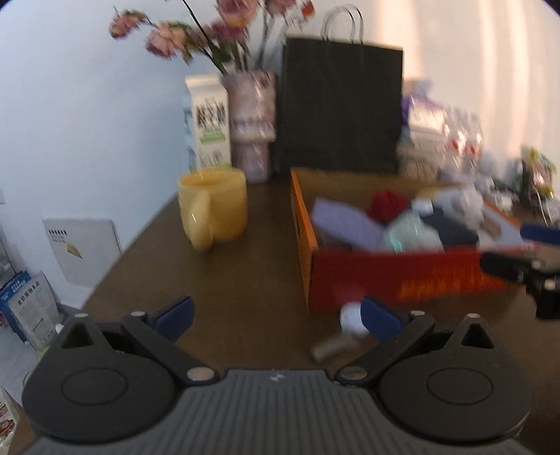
Q1. When the yellow mug is pulled away from the small bottle near (x=334, y=347), which side of the yellow mug goes first, right or left?
A1. Left.

Q2. Once the picture is given a quarter turn to the left, is the small bottle near (x=334, y=347) positioned lower or higher than the yellow mug?
A2. Higher.

Q3. Would the small bottle near (x=334, y=347) need a longer hook than the yellow mug to pull it in to the camera?
A3. No.

Q4. If I add a logo on one half, which half makes it overlap the part of the red box near (x=401, y=276), right or left?
A4. Right.

Q5. If y coordinates were measured upward from the bottom edge of the photo, which of the small bottle near (x=334, y=347) or the yellow mug would have the larger y?
A5. The yellow mug.

Q6. With col = 1 - int(2 * x / width), which index would the red box near (x=401, y=276) get, column 1 or column 0?
A6. Column 0.

